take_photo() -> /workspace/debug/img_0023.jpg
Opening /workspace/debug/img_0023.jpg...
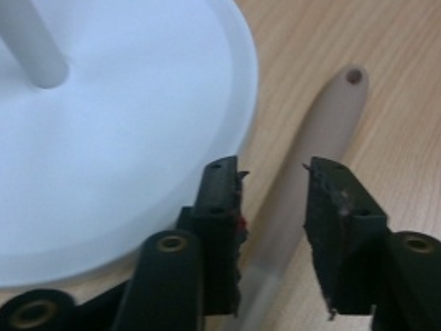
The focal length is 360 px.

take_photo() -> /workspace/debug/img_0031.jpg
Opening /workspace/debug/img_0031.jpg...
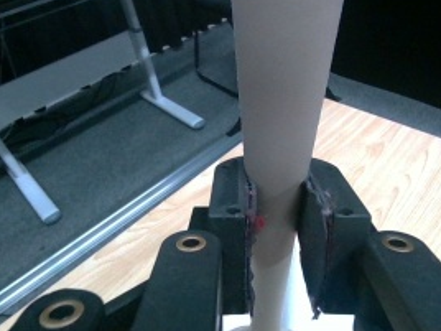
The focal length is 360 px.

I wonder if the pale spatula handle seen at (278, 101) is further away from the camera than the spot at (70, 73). No
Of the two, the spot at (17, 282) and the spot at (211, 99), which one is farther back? The spot at (211, 99), it's more distant.
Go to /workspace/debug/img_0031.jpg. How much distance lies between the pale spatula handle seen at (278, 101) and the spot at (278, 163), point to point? Best guess: 18mm.
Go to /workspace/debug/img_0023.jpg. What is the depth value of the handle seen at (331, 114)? Approximately 170mm.
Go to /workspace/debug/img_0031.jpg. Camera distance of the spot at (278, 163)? The spot at (278, 163) sits about 86mm away.
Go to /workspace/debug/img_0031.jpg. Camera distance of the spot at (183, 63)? It's about 2170mm away.
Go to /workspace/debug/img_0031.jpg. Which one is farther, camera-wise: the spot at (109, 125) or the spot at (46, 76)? the spot at (109, 125)
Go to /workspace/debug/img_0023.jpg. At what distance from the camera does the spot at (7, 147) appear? It's about 172mm away.
